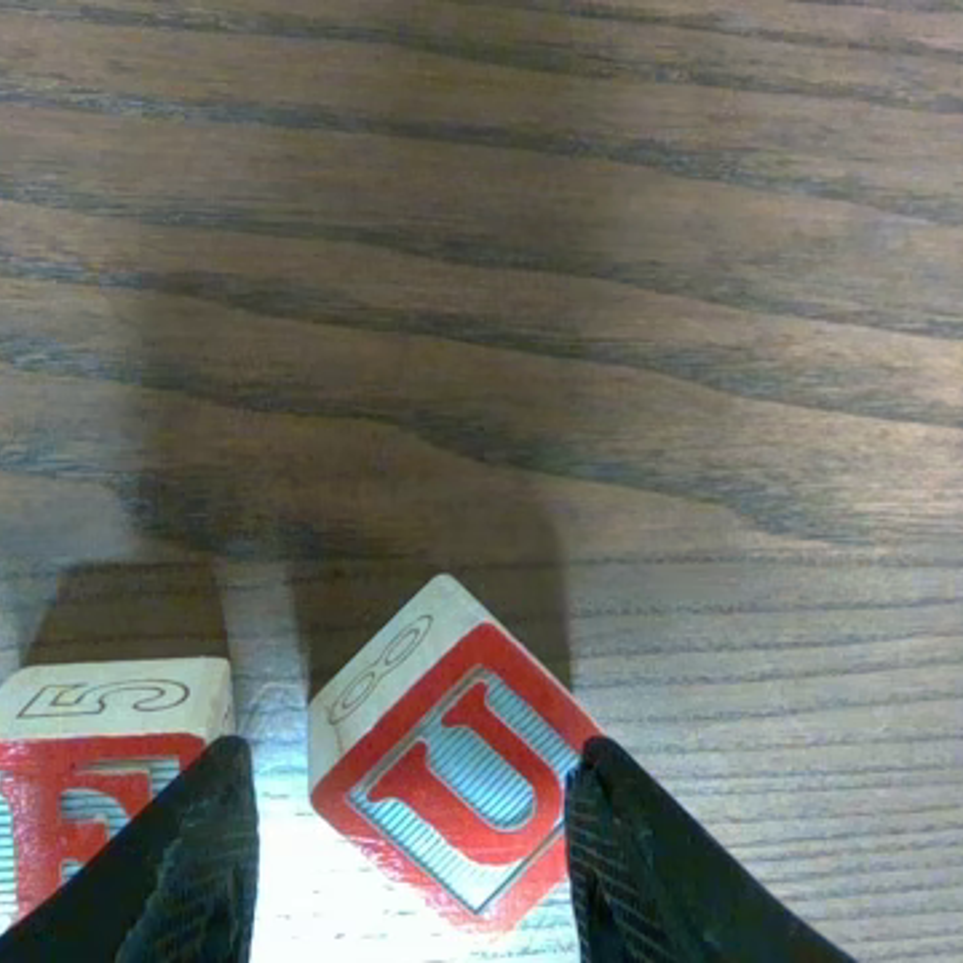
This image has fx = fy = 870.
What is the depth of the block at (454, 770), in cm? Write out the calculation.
Physical span ≈ 2.9 cm
Opposite edges: (370, 855), (550, 675)
Apparent span = sqrt((550 - 370)^2 + (855 - 675)^2) = 255 px
Depth = focal length * physical span / apparent span = 870 * 2.9 / 255 = 9.9 cm
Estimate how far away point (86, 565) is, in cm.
12.3
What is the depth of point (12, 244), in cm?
11.8
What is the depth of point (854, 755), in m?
0.139
